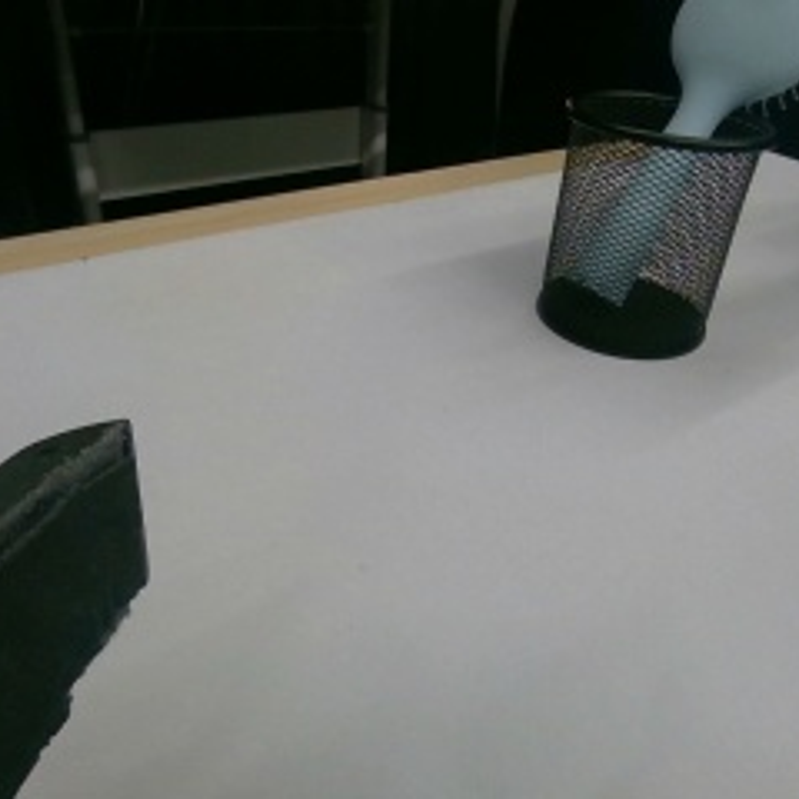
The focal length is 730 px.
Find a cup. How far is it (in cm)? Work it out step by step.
Location: (650, 191)
Opposite edges: (556, 210), (729, 243)
Size in pixels = sqrt((729 - 556)**2 + (243 - 210)**2) = 176 px
Actual size ~ 7.6 cm
Depth = focal length * actual size / size in pixels = 730 * 7.6 / 176 = 31.5 cm
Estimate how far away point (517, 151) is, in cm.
175.0
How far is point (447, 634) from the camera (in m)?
0.203
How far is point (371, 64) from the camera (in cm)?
184.7
